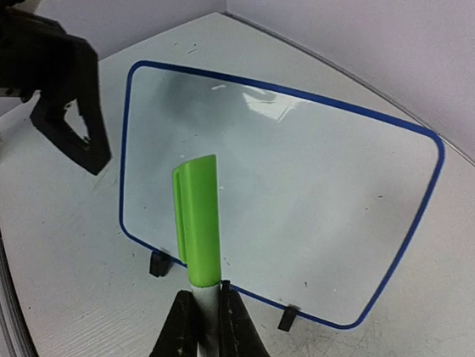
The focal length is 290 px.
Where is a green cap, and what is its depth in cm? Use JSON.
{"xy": [193, 178], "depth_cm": 8.5}
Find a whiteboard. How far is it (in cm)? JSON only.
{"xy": [326, 179], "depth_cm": 22.0}
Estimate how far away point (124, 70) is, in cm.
64.3
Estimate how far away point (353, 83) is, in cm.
53.1
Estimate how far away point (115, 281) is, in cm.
33.0
